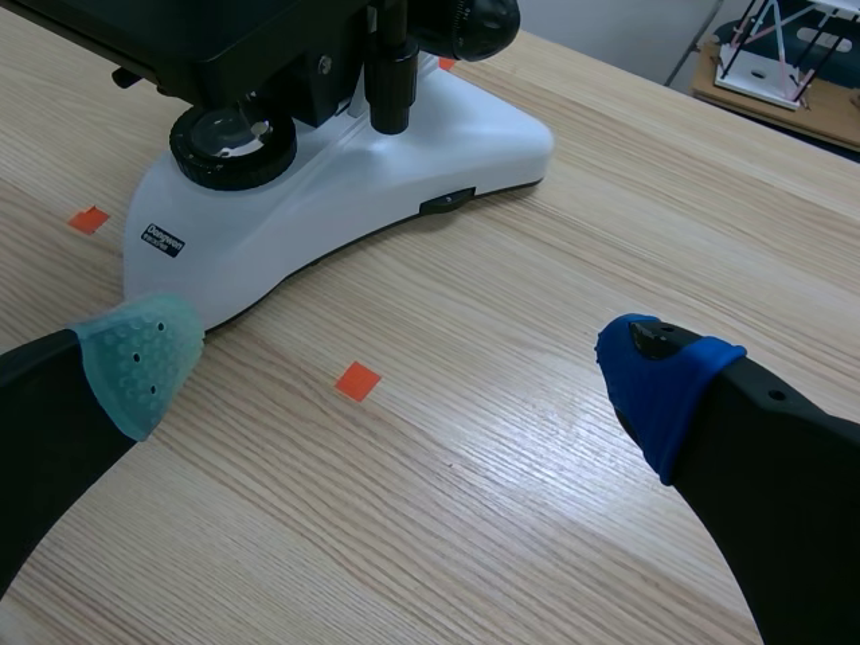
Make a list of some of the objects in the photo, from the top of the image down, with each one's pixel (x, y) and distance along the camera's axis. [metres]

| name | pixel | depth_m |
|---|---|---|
| white metal frame | [776, 82] | 1.000 |
| black and white microscope | [312, 129] | 0.306 |
| orange tape square | [86, 222] | 0.344 |
| orange tape square | [358, 380] | 0.305 |

